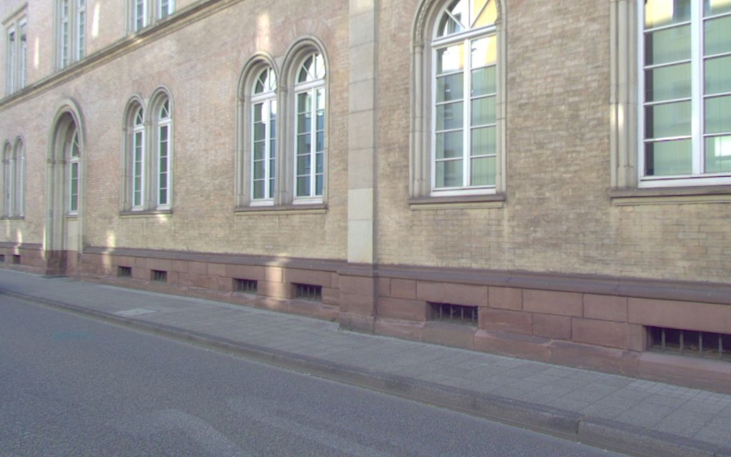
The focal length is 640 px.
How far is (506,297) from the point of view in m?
7.16

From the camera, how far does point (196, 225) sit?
43.6 ft

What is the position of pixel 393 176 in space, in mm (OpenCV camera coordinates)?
(389, -692, 8628)

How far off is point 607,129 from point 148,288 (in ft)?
37.1

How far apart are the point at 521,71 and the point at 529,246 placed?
1.94 meters

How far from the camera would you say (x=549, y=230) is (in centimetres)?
687

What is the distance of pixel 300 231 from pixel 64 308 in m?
5.41

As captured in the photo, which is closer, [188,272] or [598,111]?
[598,111]

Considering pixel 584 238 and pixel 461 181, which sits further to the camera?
pixel 461 181

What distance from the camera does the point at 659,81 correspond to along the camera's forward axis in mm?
6608

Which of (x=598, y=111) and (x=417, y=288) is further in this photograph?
(x=417, y=288)

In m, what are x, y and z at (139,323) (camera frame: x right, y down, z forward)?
(-3.62, 1.48, 10.58)

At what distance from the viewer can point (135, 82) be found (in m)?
15.6

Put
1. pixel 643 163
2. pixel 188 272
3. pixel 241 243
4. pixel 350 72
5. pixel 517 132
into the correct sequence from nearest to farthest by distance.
1. pixel 643 163
2. pixel 517 132
3. pixel 350 72
4. pixel 241 243
5. pixel 188 272

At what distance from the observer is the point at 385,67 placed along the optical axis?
8.76 m

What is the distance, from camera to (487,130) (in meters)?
8.26

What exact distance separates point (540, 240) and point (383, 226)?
2501 mm

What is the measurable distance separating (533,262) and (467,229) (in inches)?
39.3

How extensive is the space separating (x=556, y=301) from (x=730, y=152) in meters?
2.28

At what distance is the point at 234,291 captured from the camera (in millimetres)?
12131

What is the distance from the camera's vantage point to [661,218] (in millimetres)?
5934

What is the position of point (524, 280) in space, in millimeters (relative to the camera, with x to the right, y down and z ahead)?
(1782, 556, 7006)

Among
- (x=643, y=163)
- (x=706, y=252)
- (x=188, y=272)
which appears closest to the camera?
(x=706, y=252)
